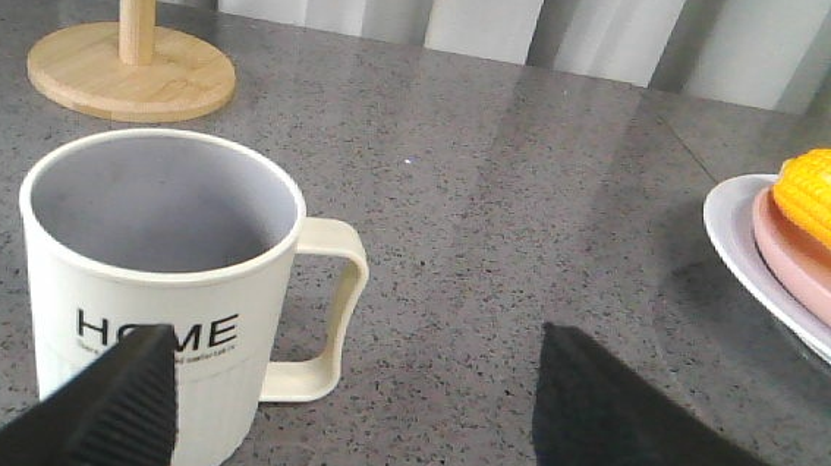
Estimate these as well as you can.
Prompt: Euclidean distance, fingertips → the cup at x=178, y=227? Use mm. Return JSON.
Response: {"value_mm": 172}

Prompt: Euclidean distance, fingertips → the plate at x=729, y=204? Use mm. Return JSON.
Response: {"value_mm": 375}

